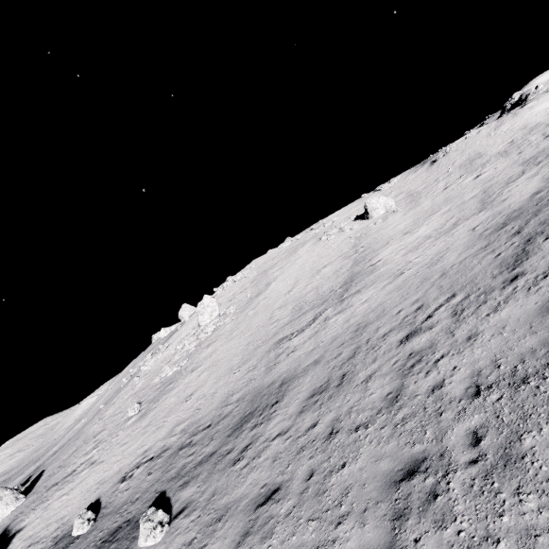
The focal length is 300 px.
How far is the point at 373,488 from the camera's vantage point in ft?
20.5

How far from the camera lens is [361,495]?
20.6ft

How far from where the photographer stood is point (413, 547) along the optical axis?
4799mm

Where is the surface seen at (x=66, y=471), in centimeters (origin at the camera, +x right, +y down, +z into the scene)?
(-1683, 1604, 2506)

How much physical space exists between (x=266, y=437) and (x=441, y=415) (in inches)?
255

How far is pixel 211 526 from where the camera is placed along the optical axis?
8.56 metres

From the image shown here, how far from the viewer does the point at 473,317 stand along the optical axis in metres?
9.33

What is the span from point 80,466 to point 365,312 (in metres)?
24.9

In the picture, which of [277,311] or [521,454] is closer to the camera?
[521,454]

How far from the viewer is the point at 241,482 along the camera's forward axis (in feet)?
31.3

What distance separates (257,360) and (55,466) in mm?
26173

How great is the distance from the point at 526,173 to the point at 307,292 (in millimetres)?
17224

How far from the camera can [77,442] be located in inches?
1286

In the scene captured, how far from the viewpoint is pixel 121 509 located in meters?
13.4

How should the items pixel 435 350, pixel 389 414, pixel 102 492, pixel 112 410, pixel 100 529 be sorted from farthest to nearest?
pixel 112 410
pixel 102 492
pixel 100 529
pixel 435 350
pixel 389 414

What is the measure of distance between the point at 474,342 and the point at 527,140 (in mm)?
28802

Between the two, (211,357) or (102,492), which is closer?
(102,492)

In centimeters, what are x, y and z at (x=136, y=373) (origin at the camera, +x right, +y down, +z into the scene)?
(-2011, 1453, 4478)

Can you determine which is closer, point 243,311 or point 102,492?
point 102,492

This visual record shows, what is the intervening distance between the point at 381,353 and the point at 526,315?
4.59m

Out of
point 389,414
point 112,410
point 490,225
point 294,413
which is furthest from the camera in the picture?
point 112,410

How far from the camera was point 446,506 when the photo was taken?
5.02 meters

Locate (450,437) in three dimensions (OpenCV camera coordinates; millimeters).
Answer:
(3584, 3333, 6115)
